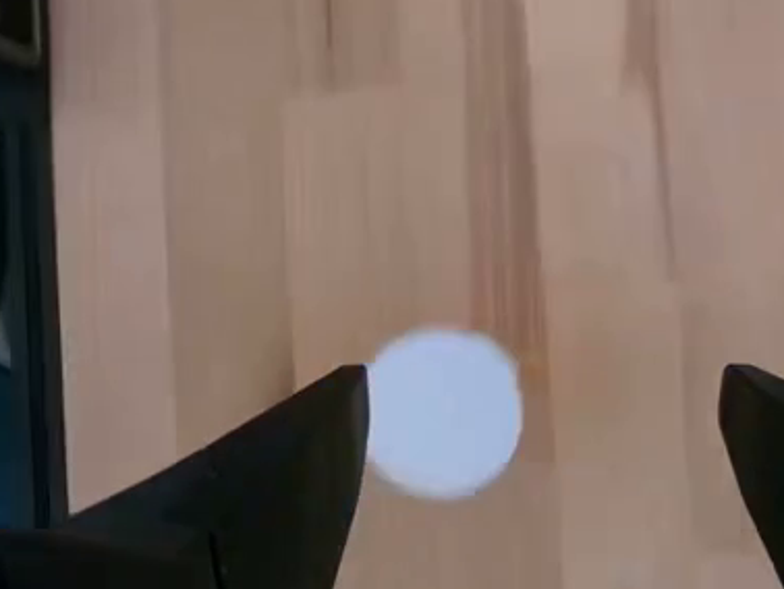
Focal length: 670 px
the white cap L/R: Left
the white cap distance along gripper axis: 57 mm
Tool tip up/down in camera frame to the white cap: Down
